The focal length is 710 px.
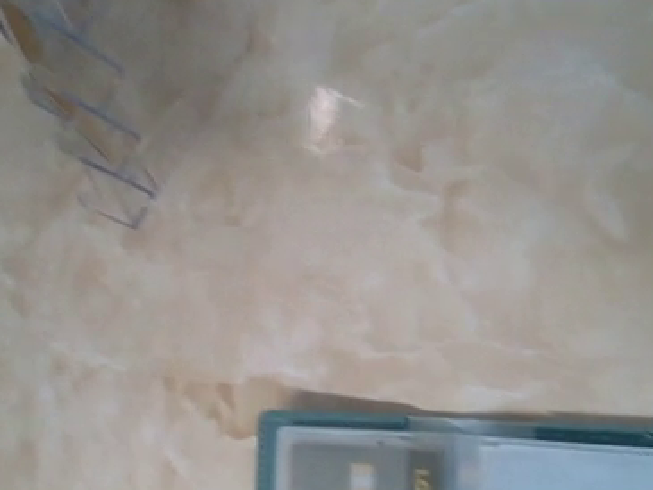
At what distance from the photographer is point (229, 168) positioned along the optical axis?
0.973 feet

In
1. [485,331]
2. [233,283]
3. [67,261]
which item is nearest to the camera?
[485,331]

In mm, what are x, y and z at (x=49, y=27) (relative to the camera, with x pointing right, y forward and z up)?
(-165, 428, 128)

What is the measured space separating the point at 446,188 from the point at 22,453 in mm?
285

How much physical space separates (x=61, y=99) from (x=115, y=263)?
0.395 feet

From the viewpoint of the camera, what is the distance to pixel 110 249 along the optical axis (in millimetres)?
347

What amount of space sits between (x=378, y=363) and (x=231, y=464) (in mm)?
79

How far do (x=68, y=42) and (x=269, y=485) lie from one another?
292mm

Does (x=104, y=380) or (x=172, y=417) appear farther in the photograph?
(x=104, y=380)

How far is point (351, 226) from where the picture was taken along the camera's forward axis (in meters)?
0.249

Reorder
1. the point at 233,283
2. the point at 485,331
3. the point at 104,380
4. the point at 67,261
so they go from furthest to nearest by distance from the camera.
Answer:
1. the point at 67,261
2. the point at 104,380
3. the point at 233,283
4. the point at 485,331

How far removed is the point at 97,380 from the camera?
1.101 feet

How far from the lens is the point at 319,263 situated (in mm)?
255

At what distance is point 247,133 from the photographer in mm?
294

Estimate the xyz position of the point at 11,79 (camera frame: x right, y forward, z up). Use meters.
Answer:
(-0.201, 0.455, 0.105)

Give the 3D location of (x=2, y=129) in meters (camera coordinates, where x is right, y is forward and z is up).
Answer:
(-0.206, 0.452, 0.073)

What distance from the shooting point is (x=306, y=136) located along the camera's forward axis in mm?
270

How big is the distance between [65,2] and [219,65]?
0.162 meters

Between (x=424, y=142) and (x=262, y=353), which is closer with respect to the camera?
(x=424, y=142)

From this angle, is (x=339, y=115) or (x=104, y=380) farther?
(x=104, y=380)

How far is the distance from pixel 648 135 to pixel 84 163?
0.284 metres

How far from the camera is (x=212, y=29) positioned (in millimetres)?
321

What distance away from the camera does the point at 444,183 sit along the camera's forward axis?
0.226 m
